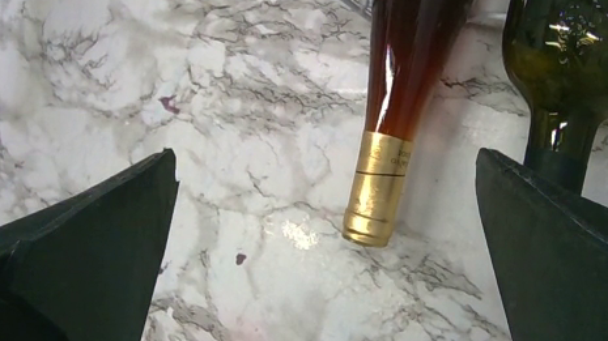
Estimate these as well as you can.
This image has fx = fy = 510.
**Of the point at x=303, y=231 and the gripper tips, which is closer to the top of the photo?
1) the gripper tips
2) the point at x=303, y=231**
1) the gripper tips

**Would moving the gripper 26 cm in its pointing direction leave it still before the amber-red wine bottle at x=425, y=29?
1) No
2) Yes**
1) No

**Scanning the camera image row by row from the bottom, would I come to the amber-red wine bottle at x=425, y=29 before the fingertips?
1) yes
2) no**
2) no

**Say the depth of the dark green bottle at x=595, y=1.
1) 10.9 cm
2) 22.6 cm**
2) 22.6 cm

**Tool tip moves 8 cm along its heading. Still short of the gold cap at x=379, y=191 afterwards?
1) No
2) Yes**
1) No

